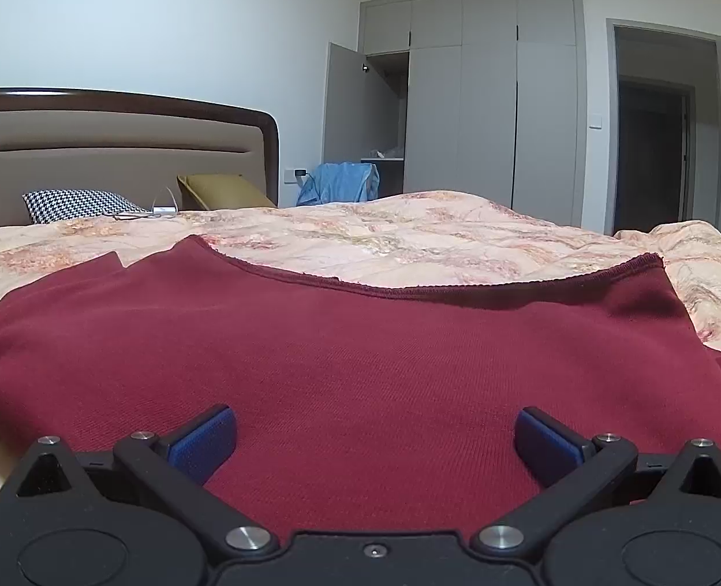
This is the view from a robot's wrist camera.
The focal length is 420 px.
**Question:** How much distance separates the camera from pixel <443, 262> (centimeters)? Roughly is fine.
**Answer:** 57 centimeters

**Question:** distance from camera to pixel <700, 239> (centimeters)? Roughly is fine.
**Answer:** 90 centimeters

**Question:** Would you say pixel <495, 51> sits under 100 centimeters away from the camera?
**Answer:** No

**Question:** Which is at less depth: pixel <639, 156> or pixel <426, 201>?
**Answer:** Pixel <426, 201>

